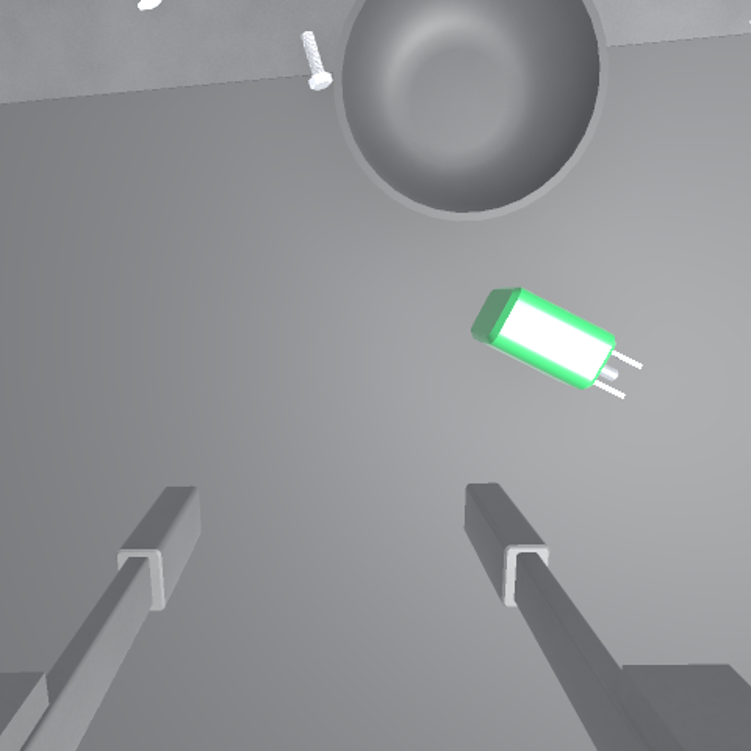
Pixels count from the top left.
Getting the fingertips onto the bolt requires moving 0.6 cm to the left, 14.1 cm up and 9.1 cm forward.
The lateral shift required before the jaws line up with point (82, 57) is 9.9 cm to the left.
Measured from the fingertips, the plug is 10.3 cm away.
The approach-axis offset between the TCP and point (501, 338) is 5.7 cm.
